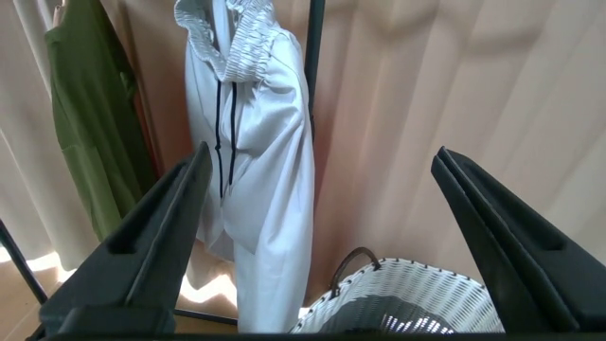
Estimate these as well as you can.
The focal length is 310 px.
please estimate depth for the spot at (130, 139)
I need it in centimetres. I'd say 52.5 cm.
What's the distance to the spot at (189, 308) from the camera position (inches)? The camera is 39.5 in from the spot at (189, 308).
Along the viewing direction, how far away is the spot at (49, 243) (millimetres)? Its depth is about 1047 mm.
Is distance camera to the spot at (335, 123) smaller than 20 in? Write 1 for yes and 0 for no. 0
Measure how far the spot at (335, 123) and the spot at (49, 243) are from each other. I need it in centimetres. It's about 106.0 cm.
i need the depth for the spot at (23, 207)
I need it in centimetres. Somewhere near 92.8 cm.
